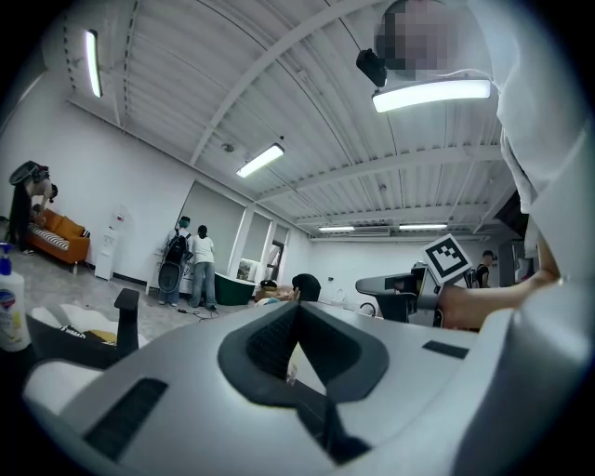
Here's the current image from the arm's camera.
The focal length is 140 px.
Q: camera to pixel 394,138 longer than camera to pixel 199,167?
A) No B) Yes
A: A
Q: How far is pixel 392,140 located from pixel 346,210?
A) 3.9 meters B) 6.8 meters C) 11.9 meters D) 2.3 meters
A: D
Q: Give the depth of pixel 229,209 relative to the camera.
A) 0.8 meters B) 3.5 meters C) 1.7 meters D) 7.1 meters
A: B
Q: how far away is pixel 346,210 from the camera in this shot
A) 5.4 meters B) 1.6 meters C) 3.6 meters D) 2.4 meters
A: C
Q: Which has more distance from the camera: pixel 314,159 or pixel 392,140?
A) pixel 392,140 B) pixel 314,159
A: B
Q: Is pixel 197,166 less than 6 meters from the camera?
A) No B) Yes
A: B
